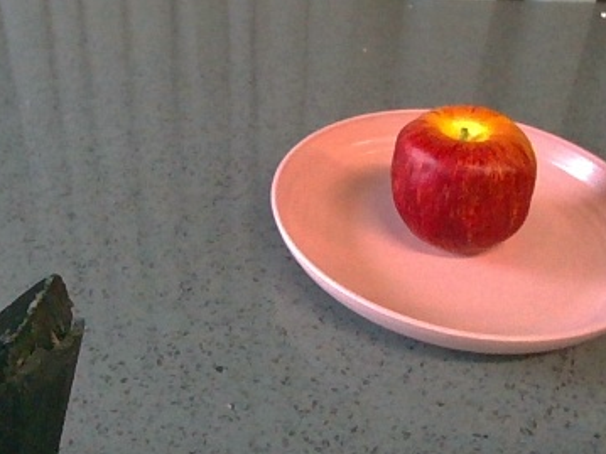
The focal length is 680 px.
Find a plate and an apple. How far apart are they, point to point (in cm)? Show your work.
Plate: pixel (557, 286), depth ≈ 32.7 cm
Apple: pixel (463, 162), depth ≈ 31.0 cm
Offset across the image ≈ 7.9 cm
Depth offset = 32.7 − 31.0 = 1.7 cm
Straight-line distance = √(offset across the image² + depth offset²) = √(7.9² + 1.7²) = 8.1 cm
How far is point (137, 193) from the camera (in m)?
0.40
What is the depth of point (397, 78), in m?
0.55
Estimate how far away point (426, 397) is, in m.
0.27
